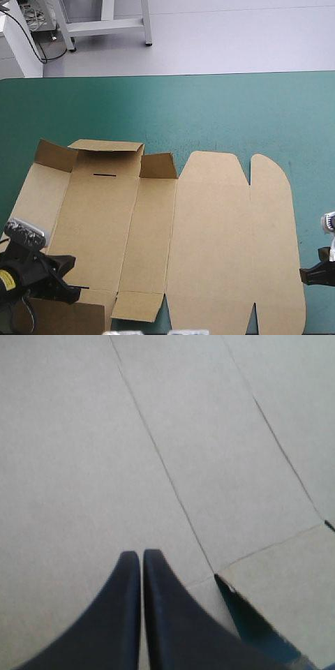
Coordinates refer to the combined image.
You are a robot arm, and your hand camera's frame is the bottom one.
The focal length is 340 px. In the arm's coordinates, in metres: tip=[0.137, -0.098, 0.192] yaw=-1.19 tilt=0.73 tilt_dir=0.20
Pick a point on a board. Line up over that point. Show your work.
Board: at (56, 439)
Where the gripper would land: (117, 592)
Error right in the picture ≈ -0.042 m
Error up in the picture ≈ 0.102 m
Picture right, in the arm's axes = (cos(yaw), sin(yaw)) = (cos(-1.19), sin(-1.19)) = (0.372, -0.928)
Picture up, in the arm's axes = (-sin(yaw), cos(yaw)) = (0.928, 0.372)
Move = error right · picture right + error up · picture up = -0.042 · (0.372, -0.928) + 0.102 · (0.928, 0.372) = (0.079, 0.077) m
Target = tip + move = (0.137, -0.098) + (0.079, 0.077) = (0.216, -0.021) m
Distance to move = √(0.079² + 0.077²) = 0.110 m
Lined up already (within 0.02 m)? 0.110 ≥ 0.02, so no
